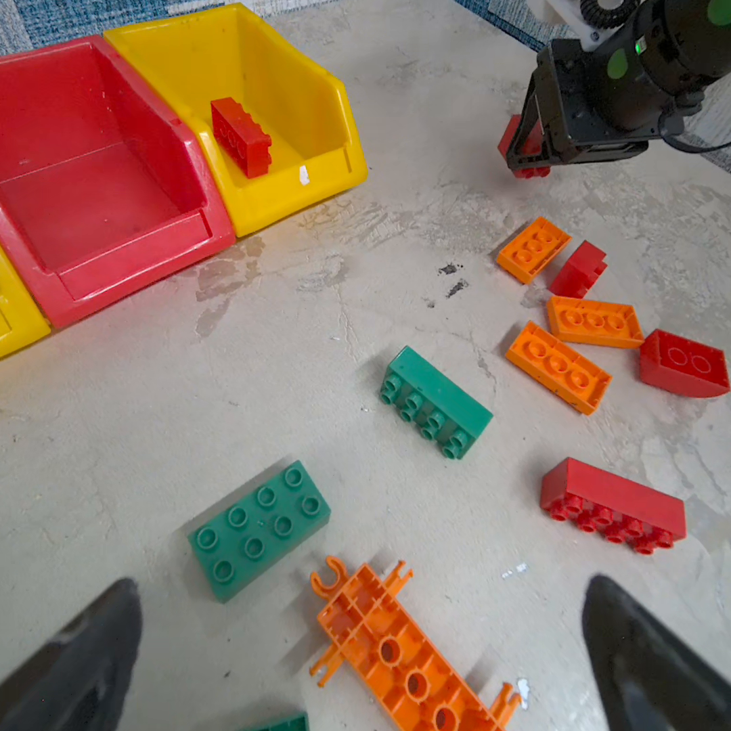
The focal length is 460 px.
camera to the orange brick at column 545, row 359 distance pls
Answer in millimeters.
312 millimeters.
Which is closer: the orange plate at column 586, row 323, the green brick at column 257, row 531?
It's the green brick.
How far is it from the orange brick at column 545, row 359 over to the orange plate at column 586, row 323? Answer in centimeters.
Close to 5.1 centimeters.
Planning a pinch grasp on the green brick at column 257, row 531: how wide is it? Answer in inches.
Looks like 1.3 inches.
